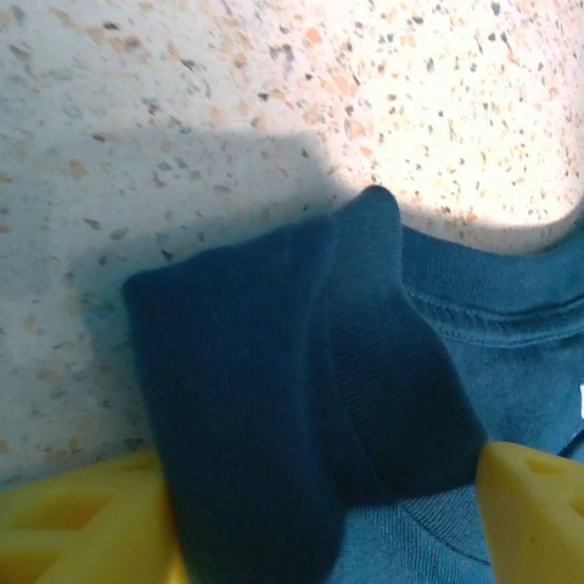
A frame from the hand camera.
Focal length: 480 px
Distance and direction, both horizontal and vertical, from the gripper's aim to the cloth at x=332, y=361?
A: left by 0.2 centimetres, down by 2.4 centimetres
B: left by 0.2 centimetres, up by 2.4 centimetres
B
